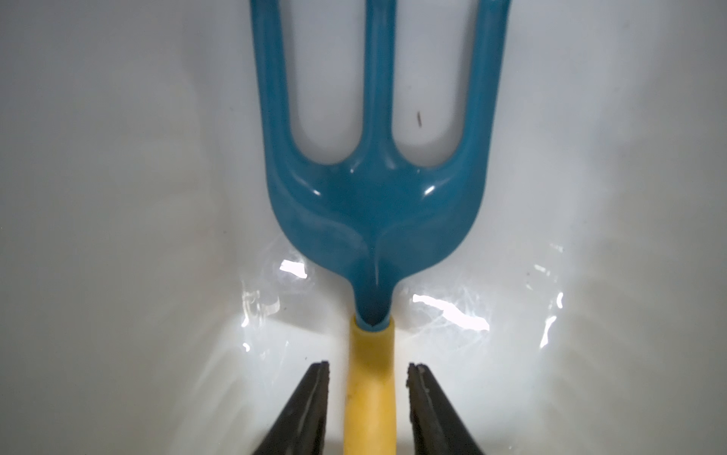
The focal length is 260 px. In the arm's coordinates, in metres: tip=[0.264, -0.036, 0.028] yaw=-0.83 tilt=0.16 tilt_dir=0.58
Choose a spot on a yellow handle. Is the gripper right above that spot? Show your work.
Yellow handle: pixel (369, 421)
Spot straight below the gripper: (366, 359)
Error right in the picture ≈ 0.001 m
Error up in the picture ≈ -0.020 m
Picture right, in the arm's axes = (cos(yaw), sin(yaw)) = (cos(-0.83), sin(-0.83)) = (0.675, -0.738)
Picture up, in the arm's axes = (-sin(yaw), cos(yaw)) = (0.738, 0.675)
Move = error right × picture right + error up × picture up = 0.001 × (0.675, -0.738) + (-0.020) × (0.738, 0.675) = (-0.014, -0.014) m
Goal = tip + move = (0.264, -0.036) + (-0.014, -0.014) = (0.250, -0.050) m
Distance to move = √((-0.014)² + (-0.014)²) = 0.01980 m
Lined up (within 0.02 m)? 0.01980 < 0.02, so yes
